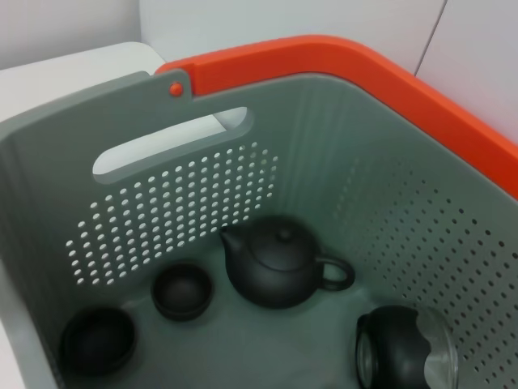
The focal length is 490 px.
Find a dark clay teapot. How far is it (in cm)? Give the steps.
Location: (276, 261)
Edges: (276, 216), (298, 303)
Apparent span = √((298 - 276)² + (303 - 216)²) = 90 px
Actual span ≈ 6.9 cm
Depth = focal length × actual span / apparent span = 490 × 6.9 / 90 = 37.6 cm
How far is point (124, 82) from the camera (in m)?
0.267
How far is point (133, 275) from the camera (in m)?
0.369
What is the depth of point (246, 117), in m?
0.337
